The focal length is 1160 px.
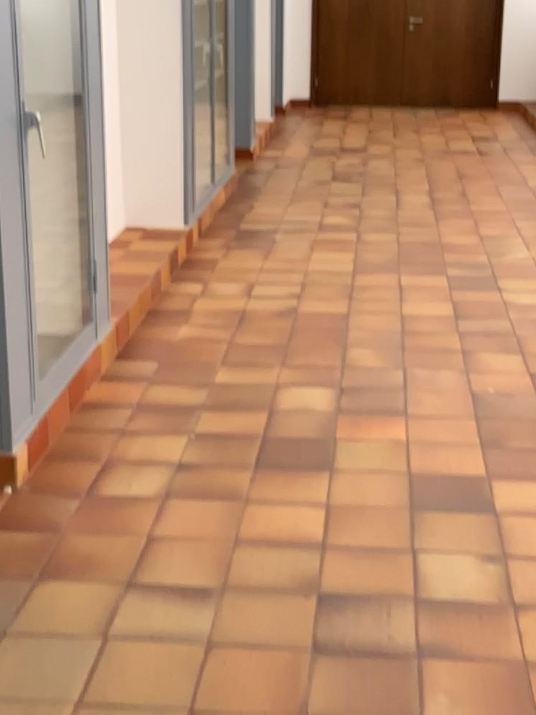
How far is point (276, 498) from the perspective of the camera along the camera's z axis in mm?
3568

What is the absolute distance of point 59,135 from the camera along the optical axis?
14.3 feet

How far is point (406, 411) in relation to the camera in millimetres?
4258

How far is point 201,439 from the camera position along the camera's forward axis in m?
4.00

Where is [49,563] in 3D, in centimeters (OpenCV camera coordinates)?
(-59, 55, 317)

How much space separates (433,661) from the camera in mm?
2759

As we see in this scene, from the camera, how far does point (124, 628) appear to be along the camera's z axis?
114 inches

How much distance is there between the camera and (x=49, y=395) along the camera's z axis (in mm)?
4306

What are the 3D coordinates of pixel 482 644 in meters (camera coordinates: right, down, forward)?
(0.51, 0.68, 2.82)

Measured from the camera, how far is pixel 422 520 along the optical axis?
344 cm

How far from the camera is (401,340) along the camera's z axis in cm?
500
